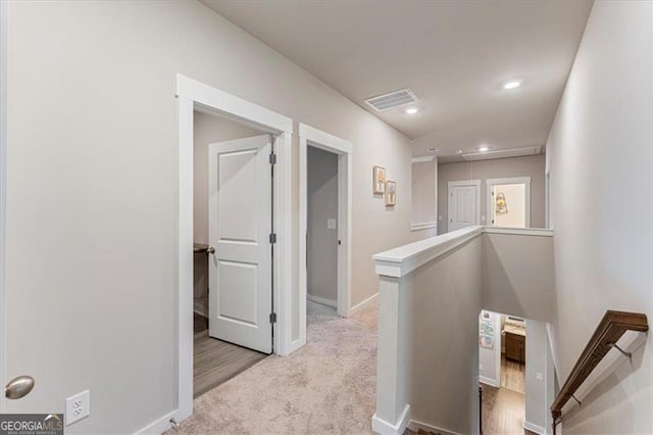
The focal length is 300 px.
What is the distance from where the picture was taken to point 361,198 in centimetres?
394

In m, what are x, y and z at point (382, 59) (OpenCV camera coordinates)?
(0.50, -1.43, 2.74)

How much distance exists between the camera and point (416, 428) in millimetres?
1932

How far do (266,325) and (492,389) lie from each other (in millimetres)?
6901

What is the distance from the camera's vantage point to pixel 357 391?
2158mm

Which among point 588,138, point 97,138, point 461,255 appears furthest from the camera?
point 461,255

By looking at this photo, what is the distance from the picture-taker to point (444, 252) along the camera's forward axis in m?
2.51

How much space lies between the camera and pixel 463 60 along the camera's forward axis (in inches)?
109

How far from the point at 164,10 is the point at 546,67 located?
3306 millimetres

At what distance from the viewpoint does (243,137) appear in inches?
120

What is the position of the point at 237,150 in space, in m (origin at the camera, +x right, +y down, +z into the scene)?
(-0.85, -0.64, 2.88)

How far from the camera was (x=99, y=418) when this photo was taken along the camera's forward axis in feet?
4.95

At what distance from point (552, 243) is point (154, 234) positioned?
16.0 ft

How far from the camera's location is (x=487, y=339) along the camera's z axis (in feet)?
24.1

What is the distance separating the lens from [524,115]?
4371 mm

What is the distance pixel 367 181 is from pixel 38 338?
11.3 ft

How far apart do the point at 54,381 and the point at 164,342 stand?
50 cm

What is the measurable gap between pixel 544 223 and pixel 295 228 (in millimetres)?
6823

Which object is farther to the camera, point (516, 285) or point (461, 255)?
point (516, 285)

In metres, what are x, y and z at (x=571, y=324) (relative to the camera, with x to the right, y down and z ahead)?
(2.21, 0.96, 2.72)

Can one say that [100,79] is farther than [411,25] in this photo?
No

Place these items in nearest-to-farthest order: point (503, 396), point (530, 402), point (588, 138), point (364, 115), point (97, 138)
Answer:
point (97, 138)
point (588, 138)
point (364, 115)
point (530, 402)
point (503, 396)

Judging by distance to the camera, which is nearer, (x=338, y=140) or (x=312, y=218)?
(x=338, y=140)
